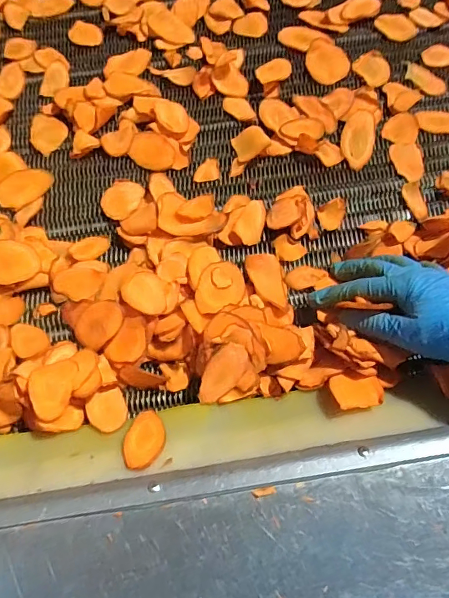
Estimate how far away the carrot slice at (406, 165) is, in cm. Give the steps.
Edge pixels: (409, 143), (409, 182)
Physical size ≈ 4.5 cm
Apparent size = 182 - 143 = 39 px
Focal length ≈ 440 px
Distance from the camera = focal length × physical size / apparent size = 440 × 4.5 / 39 = 50.8 cm
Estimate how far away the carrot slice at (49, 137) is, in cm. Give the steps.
Edge pixels: (31, 121), (64, 141)
Physical size ≈ 4.5 cm
Apparent size = √((64 - 31)² + (141 - 121)²) = 39 px
Distance from the camera = focal length × physical size / apparent size = 440 × 4.5 / 39 = 50.8 cm
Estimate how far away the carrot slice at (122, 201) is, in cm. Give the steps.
Edge pixels: (106, 216), (139, 184)
Physical size ≈ 5.0 cm
Apparent size = √((139 - 106)² + (216 - 184)²) = 46 px
Distance from the camera = focal length × physical size / apparent size = 440 × 5.0 / 46 = 47.8 cm
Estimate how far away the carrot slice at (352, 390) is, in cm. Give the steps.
Edge pixels: (329, 390), (384, 390)
Physical size ≈ 4.6 cm
Apparent size = 384 - 329 = 55 px
Distance from the camera = focal length × physical size / apparent size = 440 × 4.6 / 55 = 36.8 cm
